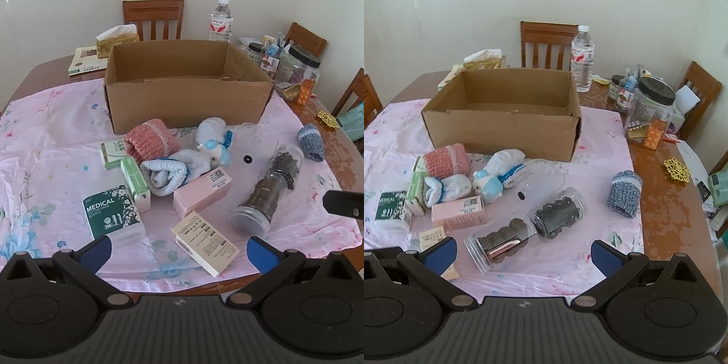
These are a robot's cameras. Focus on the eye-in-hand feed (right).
How far into the scene is the blue knitted roll at (624, 193), counting from the camera? About 12.7 inches
How far into the scene is the wooden table at (669, 202), counting from the camera? About 14.4 inches
How far into the scene is point (534, 41), counting from the camera? About 45.4 inches
